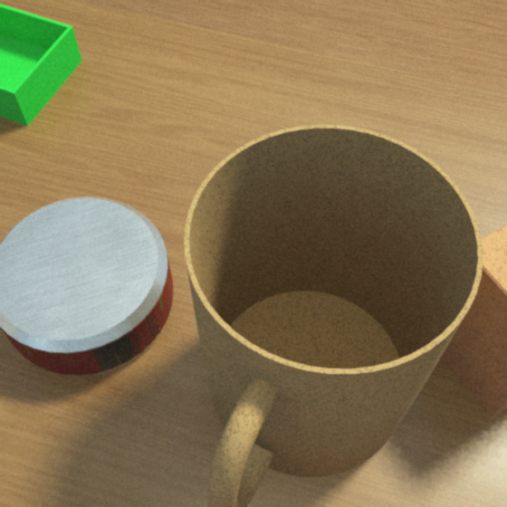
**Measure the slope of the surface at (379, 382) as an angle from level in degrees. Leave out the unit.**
90

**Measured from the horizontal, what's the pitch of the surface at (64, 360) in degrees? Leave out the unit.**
90

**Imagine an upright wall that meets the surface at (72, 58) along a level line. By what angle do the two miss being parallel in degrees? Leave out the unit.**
0

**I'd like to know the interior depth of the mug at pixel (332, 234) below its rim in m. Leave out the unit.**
0.12

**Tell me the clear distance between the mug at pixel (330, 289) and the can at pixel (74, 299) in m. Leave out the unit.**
0.03

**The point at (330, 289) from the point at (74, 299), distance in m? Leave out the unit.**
0.12

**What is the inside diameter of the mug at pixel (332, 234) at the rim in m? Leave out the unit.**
0.09

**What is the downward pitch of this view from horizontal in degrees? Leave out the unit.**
58

